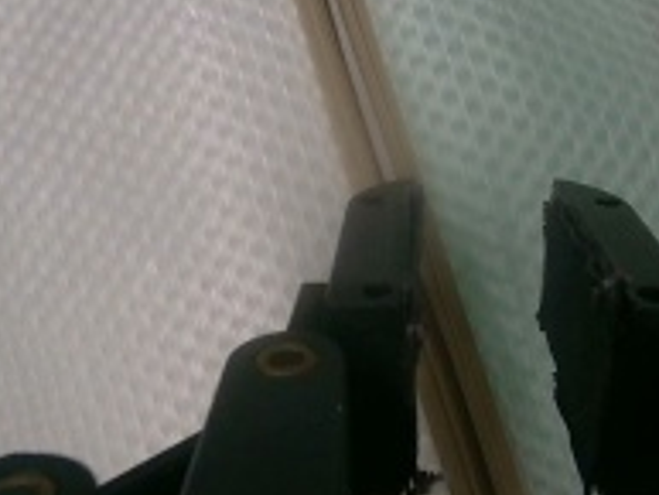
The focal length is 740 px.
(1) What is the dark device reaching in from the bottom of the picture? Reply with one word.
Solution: Gripper
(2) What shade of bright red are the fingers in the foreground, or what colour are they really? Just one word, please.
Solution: Black
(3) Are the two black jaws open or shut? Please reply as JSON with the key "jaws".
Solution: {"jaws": "open"}
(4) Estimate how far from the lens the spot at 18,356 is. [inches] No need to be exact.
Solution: 6
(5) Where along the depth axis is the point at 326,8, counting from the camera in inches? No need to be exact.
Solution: 5
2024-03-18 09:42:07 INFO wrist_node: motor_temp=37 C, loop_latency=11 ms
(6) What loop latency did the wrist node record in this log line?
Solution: The wrist node recorded a loop latency of 11 ms.
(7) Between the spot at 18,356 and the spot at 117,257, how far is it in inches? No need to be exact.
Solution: 1
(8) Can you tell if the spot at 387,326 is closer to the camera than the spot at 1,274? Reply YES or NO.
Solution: YES.
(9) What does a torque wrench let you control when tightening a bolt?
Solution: How tightly it's turned
